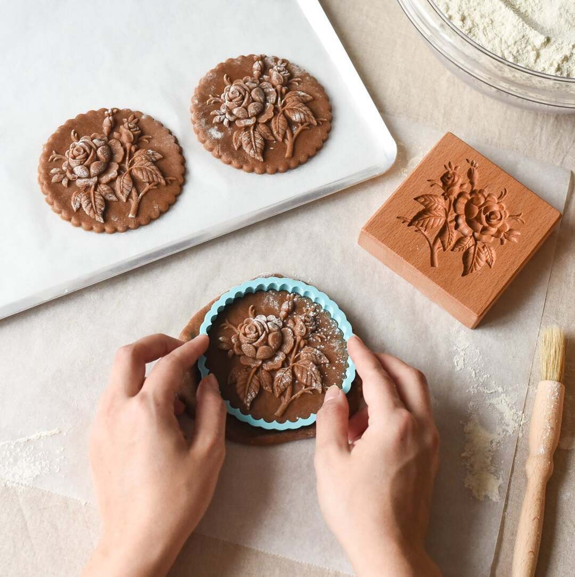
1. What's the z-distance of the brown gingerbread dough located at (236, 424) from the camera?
It's 55.7 cm away.
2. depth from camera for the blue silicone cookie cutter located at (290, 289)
Estimated at 57.5 cm.
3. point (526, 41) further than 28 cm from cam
Yes
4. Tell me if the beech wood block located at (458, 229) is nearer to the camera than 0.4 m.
No
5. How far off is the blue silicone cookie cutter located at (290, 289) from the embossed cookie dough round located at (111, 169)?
Somewhere around 14.4 cm.
